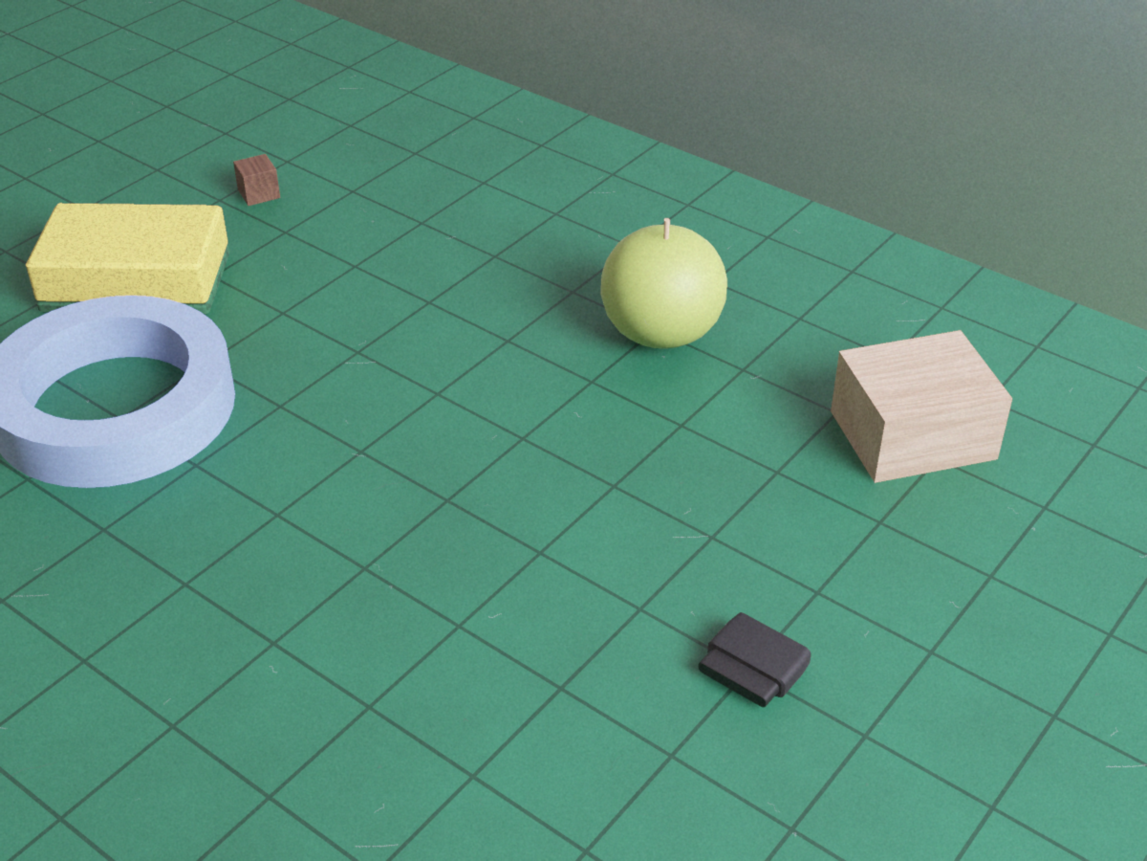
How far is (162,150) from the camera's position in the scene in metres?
0.896

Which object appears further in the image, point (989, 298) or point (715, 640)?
point (989, 298)

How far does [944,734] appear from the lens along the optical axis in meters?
0.577

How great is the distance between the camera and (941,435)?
673mm

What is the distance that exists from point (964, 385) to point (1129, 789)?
194 millimetres

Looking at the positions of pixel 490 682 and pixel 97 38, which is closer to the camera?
pixel 490 682

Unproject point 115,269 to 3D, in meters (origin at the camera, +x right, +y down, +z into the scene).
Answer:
(-0.225, -0.079, 0.757)

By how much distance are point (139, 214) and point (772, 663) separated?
41.2 centimetres

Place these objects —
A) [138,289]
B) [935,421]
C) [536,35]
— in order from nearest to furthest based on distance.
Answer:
1. [935,421]
2. [138,289]
3. [536,35]

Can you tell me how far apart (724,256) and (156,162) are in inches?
13.16

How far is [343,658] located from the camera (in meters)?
0.605

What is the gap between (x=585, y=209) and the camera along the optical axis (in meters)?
0.849

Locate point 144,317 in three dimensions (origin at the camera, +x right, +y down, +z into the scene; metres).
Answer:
(-0.204, -0.054, 0.733)

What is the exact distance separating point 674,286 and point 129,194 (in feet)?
1.098

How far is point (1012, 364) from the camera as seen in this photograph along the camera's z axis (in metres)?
0.745

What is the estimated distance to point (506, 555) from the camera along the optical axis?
0.647 m

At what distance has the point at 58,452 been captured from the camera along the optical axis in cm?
66.6
